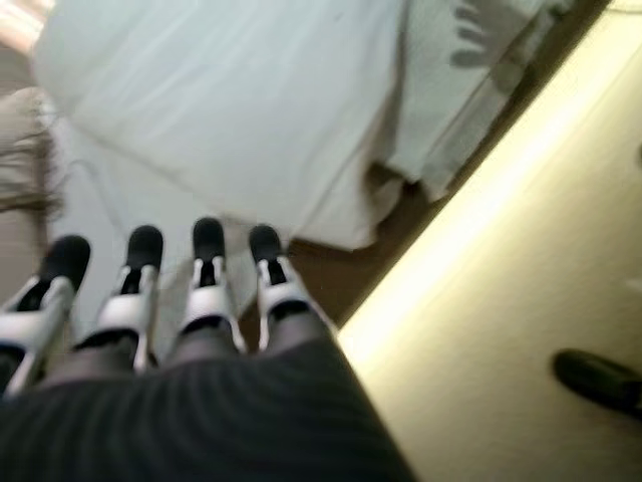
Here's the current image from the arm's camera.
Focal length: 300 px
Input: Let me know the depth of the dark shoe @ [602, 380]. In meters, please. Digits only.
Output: 0.466
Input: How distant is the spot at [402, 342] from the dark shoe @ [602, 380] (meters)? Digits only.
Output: 0.310
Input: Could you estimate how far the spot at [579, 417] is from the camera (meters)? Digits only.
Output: 0.486
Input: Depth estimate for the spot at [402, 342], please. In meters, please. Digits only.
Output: 0.545
